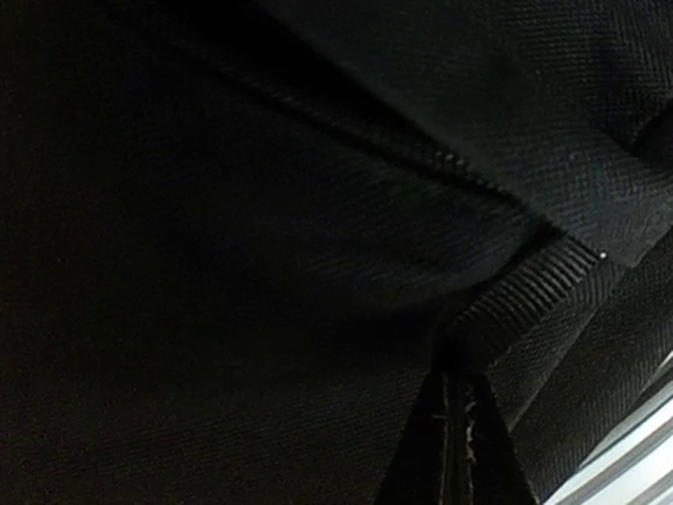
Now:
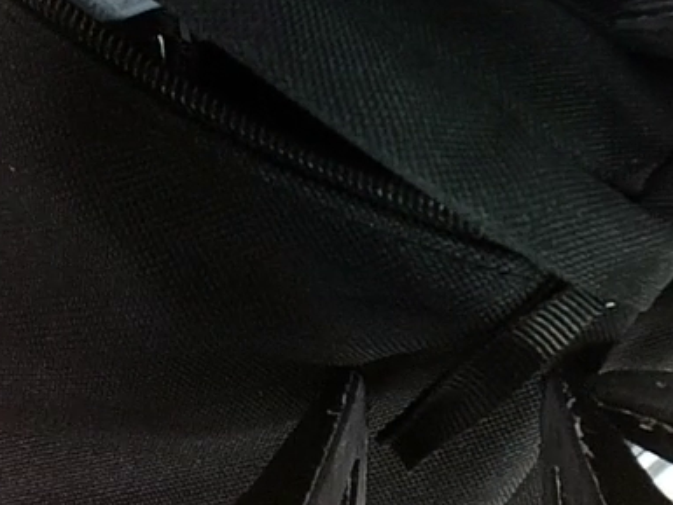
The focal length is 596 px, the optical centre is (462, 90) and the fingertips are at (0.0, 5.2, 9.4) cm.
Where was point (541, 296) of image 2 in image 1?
[530, 242]
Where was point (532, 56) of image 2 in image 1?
[525, 2]
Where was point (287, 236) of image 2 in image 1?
[267, 177]
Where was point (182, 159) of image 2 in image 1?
[162, 93]
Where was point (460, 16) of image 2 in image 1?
out of view
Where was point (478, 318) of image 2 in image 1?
[466, 265]
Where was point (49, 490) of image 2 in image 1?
[24, 440]
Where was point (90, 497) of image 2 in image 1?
[63, 447]
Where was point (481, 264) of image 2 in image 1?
[469, 207]
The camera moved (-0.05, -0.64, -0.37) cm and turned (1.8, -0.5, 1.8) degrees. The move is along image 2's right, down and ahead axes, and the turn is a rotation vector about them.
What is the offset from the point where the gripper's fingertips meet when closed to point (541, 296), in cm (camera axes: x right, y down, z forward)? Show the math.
Same point in image 1: (530, 242)
Lens distortion: too large to triangulate
Estimated depth ≈ 9.8 cm
Right of the camera = (x − centre x) × depth ÷ focal length = (541 − 462) × 9.8 ÷ 596 = 1.3 cm
Down from the camera = (y − centre y) × depth ÷ focal length = (296 − 90) × 9.8 ÷ 596 = 3.4 cm
Offset = (right, down, depth) − fingertips = (1.3, 3.4, 9.8) − (0.0, 5.2, 9.4) = (1.3, -1.8, 0.4) cm
Between the fingers? maybe
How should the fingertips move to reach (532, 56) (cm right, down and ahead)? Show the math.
Same point in image 1: (525, 2)
Lens distortion: small
Corrected for the turn = (525, 2) rotated by (-1.8, 0.5, -1.8) degrees = (527, 19)
Parallax in y = 19 − 56 = -37 px
Pixels from centre = 19 − 90 = -71 px
Depth = (focal length × move down − pixels from centre × move ahead) ÷ parallax = (596 × (-0.64) − (-71) × (-0.37)) ÷ (-37) = (-381.44 − 26.27) ÷ (-37) = -407.71 ÷ (-37) = 11.0 cm
Right of the camera = (x − centre x) × depth ÷ focal length = (532 − 462) × 11.0 ÷ 596 = 1.3 cm
Down from the camera = (y − centre y) × depth ÷ focal length = (56 − 90) × 11.0 ÷ 596 = -0.6 cm
Offset = (right, down, depth) − fingertips = (1.3, -0.6, 11.0) − (0.0, 5.2, 9.4) = (1.3, -5.8, 1.6) cm
Between the fingers? no
